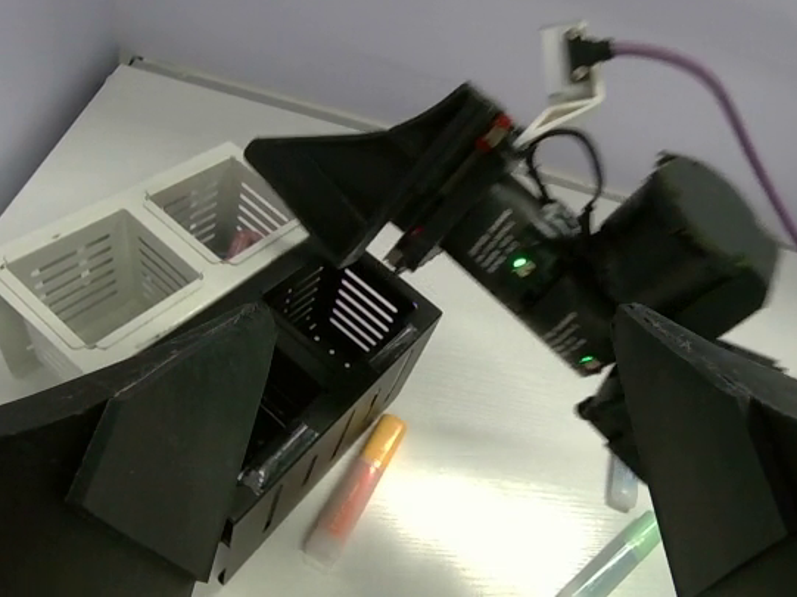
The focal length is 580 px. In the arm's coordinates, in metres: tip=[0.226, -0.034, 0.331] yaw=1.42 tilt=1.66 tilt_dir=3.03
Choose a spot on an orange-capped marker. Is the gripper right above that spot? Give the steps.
Orange-capped marker: pixel (339, 516)
Where the gripper would land: below the image
Offset right in the image ≈ 0.019 m
Offset up in the image ≈ 0.060 m
Image right, in the arm's axes = (cos(yaw), sin(yaw)) = (cos(1.42), sin(1.42)) = (0.150, 0.989)
Image up, in the arm's axes = (-sin(yaw), cos(yaw)) = (-0.989, 0.150)
Move = offset right × image right + offset up × image up = 0.019 × (0.150, 0.989) + 0.060 × (-0.989, 0.150) = (-0.056, 0.028) m
Target = tip + move = (0.226, -0.034) + (-0.056, 0.028) = (0.170, -0.006) m
Length of the move = √((-0.056)² + 0.028²) = 0.063 m
Lined up (within 0.02 m)? 0.063 ≥ 0.02, so no
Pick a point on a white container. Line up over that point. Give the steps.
White container: pixel (92, 288)
Where the gripper would land: below the image
Offset right in the image ≈ -0.179 m
Offset up in the image ≈ 0.163 m
Image right, in the arm's axes = (cos(yaw), sin(yaw)) = (cos(1.42), sin(1.42)) = (0.150, 0.989)
Image up, in the arm's axes = (-sin(yaw), cos(yaw)) = (-0.989, 0.150)
Move = offset right × image right + offset up × image up = -0.179 × (0.150, 0.989) + 0.163 × (-0.989, 0.150) = (-0.188, -0.153) m
Target = tip + move = (0.226, -0.034) + (-0.188, -0.153) = (0.038, -0.187) m
Length of the move = √((-0.188)² + (-0.153)²) = 0.242 m
Lined up before moving (within 0.02 m)? 0.242 ≥ 0.02, so no
